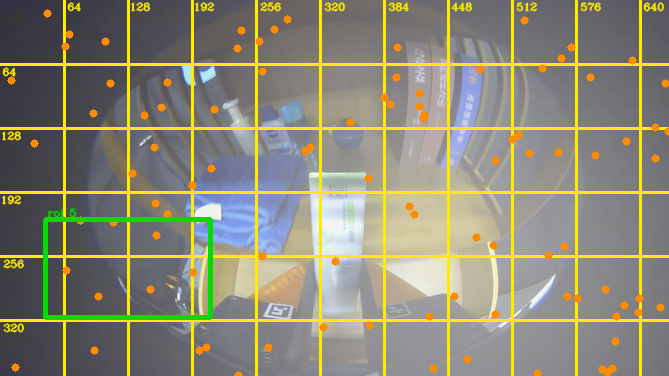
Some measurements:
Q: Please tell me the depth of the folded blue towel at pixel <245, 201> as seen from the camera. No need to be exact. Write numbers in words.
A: Eighteen centimetres
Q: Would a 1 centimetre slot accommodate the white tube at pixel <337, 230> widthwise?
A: No
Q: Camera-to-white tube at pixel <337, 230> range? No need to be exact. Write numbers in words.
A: Eleven centimetres
